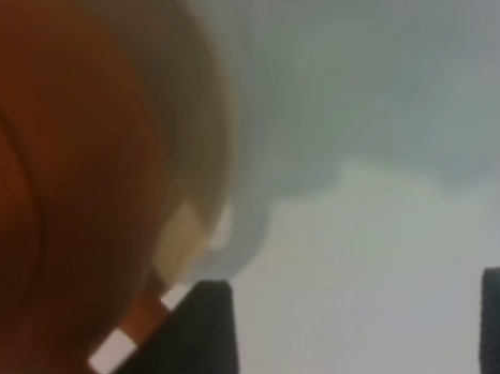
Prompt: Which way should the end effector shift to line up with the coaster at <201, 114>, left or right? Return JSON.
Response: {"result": "left"}

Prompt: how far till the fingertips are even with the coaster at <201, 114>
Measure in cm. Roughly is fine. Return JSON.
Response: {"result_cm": 5}

